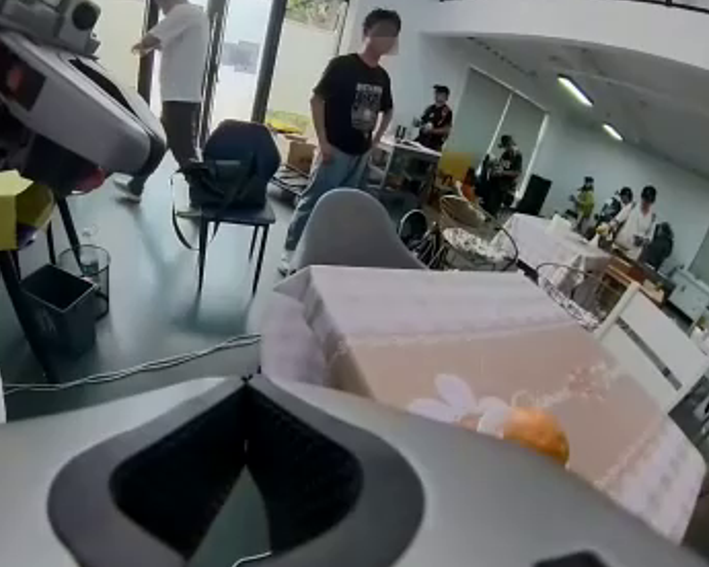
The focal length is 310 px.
Relative to the camera, is the spot at pixel (467, 3) nearer than the spot at pixel (494, 196)? Return a boolean.

true

Relative to the camera, is the spot at pixel (116, 235) nearer than the spot at pixel (391, 249)? Return a boolean.

false

Relative to the camera, is the spot at pixel (366, 64) nearer than the spot at pixel (422, 72)? Return a boolean.

true

